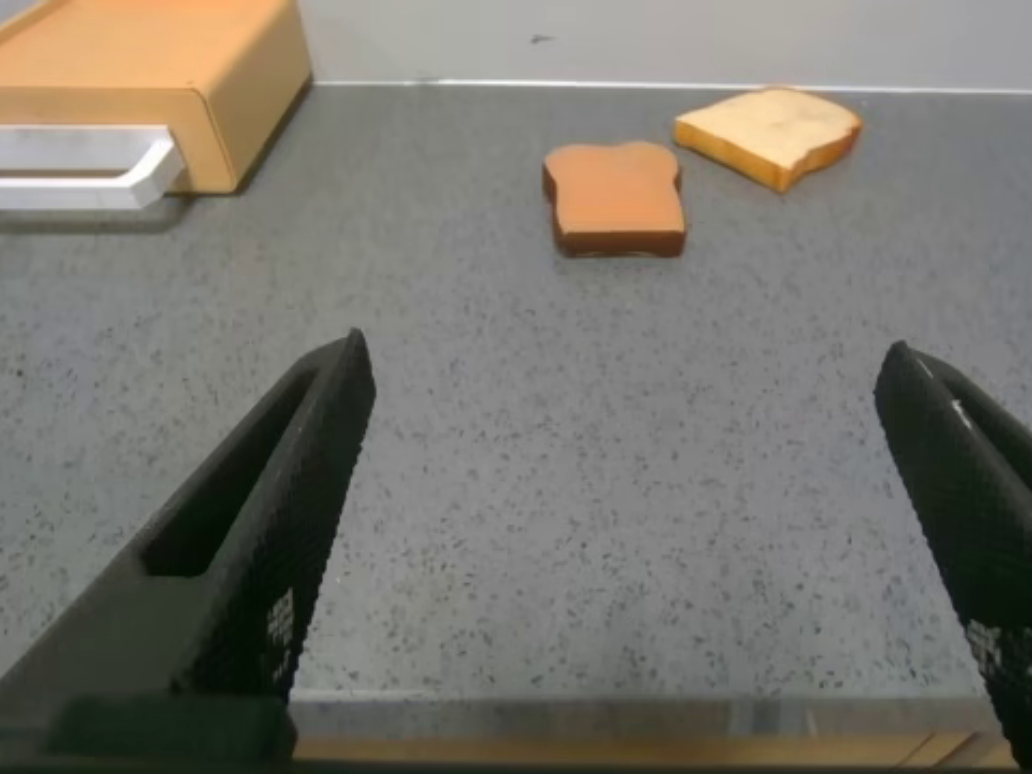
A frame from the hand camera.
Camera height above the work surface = 259 mm
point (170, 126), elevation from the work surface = 55 mm
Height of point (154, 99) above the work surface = 72 mm
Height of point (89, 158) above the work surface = 34 mm
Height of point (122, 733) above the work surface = 195 mm
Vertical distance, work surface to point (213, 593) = 192 mm
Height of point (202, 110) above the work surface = 65 mm
